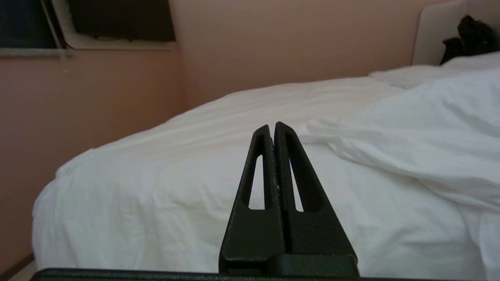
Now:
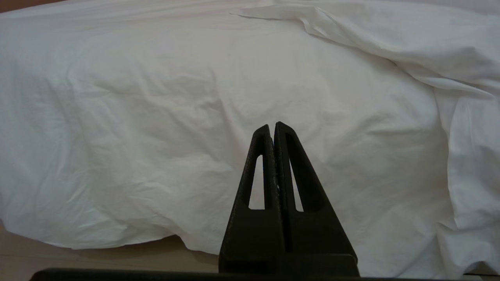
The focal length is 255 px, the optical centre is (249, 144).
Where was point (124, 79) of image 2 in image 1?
[192, 197]
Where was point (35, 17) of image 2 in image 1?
[130, 146]
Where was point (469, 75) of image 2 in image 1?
[483, 194]
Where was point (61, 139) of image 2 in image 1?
[139, 245]
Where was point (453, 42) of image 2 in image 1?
[462, 163]
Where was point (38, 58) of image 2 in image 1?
[133, 181]
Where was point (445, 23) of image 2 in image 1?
[454, 145]
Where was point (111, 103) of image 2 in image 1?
[181, 216]
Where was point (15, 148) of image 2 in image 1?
[104, 252]
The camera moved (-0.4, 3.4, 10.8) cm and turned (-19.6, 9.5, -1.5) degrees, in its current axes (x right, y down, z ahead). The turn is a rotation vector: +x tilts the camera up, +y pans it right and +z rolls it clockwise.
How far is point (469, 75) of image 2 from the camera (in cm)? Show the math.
In image 1: (483, 194)
Lens distortion: small
Without the rotation = (483, 194) rotated by (19.6, -9.5, 1.5) degrees = (413, 110)
Parallax in x = 413 - 469 = -56 px
Pixels from centre = 413 - 249 = 164 px
Depth = (focal length * move right - pixels from centre * move ahead) / parallax = (255 * (-0.4) - 164 * 10.8) / (-56) = (-102 - 1771.2) / (-56) = -1873.2 / (-56) = 33.5 cm
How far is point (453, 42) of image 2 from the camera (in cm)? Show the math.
In image 1: (462, 163)
Lens distortion: small
Without the rotation = (462, 163) rotated by (19.6, -9.5, 1.5) degrees = (404, 81)
Parallax in x = 404 - 453 = -49 px
Pixels from centre = 404 - 249 = 155 px
Depth = (focal length * move right - pixels from centre * move ahead) / parallax = (255 * (-0.4) - 155 * 10.8) / (-49) = (-102 - 1674) / (-49) = -1776 / (-49) = 36.2 cm
